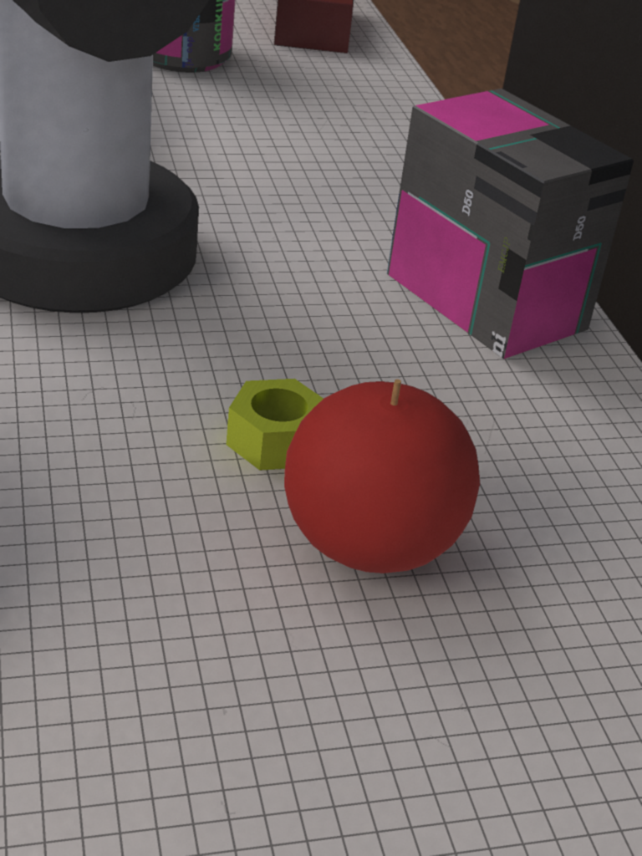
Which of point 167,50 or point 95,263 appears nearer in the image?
point 95,263

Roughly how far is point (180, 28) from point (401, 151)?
276mm

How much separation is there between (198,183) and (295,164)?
0.070m

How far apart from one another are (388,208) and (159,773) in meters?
0.434

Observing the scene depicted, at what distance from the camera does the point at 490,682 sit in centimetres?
46.1

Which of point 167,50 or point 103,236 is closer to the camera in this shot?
point 103,236

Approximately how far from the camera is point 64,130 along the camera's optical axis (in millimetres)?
598

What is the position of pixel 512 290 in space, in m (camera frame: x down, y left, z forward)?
(-0.067, -0.093, 0.618)

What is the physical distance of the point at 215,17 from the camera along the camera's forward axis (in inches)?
34.65

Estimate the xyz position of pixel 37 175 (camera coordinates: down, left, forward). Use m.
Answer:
(-0.121, 0.137, 0.614)

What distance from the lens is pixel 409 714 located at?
1.459 ft

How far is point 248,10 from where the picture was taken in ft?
3.350

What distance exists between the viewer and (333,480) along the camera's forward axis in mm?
462

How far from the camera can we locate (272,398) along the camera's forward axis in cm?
56.4

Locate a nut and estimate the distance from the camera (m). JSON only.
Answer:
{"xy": [261, 432], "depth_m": 0.534}

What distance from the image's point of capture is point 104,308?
62.9 centimetres

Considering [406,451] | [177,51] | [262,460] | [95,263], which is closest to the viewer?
[406,451]

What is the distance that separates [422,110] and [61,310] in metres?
0.204
